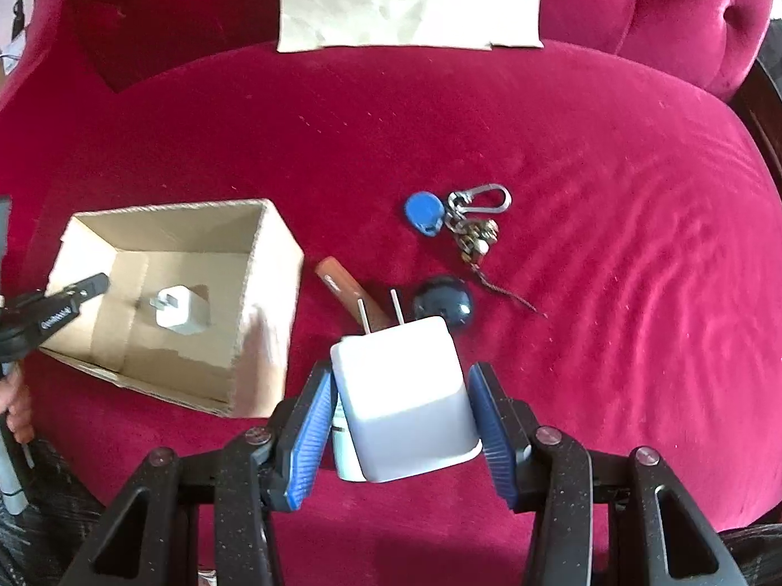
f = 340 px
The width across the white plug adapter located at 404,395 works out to 4.0 cm.
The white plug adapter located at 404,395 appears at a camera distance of 10.6 cm.
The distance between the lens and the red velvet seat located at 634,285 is 21.1 cm.
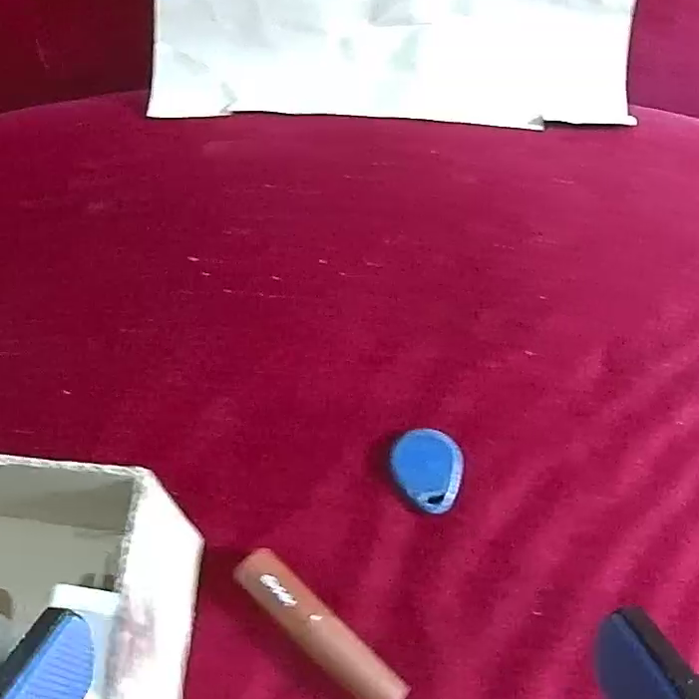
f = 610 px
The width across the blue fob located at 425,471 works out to 2.9 cm.
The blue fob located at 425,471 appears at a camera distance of 23.2 cm.
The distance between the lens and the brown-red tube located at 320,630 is 20.5 cm.
